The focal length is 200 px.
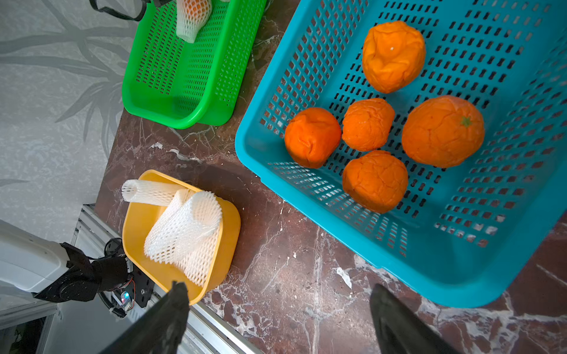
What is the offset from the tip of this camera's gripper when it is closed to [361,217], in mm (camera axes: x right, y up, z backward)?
(87, 12, -113)

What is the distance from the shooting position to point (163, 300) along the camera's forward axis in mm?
81

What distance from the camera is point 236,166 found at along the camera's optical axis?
0.375 m

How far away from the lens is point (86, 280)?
376 millimetres

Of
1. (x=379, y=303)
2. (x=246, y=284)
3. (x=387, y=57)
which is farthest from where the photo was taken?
(x=246, y=284)

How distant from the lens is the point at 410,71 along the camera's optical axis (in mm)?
221

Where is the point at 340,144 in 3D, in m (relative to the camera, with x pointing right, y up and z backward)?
(0.092, 0.046, -0.290)

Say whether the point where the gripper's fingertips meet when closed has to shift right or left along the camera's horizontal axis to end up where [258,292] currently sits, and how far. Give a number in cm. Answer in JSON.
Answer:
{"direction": "left", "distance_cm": 3.0}

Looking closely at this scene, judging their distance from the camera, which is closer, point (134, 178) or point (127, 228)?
point (127, 228)

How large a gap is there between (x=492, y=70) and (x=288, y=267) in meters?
0.338

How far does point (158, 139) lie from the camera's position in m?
0.494

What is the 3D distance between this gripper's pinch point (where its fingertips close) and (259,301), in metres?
0.259

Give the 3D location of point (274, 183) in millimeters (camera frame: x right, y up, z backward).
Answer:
(-3, -5, -216)

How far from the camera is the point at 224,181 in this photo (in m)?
0.382

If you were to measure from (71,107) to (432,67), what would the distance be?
2.691 ft

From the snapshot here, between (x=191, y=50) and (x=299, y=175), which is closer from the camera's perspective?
(x=299, y=175)

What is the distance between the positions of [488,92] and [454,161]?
103 millimetres

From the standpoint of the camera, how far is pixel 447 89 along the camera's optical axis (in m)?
0.240

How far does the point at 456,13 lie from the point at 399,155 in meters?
0.176

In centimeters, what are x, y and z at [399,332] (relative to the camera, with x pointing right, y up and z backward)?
(4.5, -5.2, -7.3)

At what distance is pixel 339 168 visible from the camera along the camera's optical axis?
0.286 m

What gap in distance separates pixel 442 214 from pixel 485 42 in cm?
19.3

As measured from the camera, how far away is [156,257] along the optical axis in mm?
357

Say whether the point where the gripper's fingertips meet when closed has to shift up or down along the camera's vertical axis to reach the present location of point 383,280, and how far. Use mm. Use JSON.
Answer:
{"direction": "down", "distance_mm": 69}

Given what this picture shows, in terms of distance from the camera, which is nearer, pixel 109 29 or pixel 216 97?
pixel 216 97

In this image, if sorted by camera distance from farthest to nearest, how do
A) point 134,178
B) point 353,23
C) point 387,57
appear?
1. point 134,178
2. point 353,23
3. point 387,57

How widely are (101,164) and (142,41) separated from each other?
422 mm
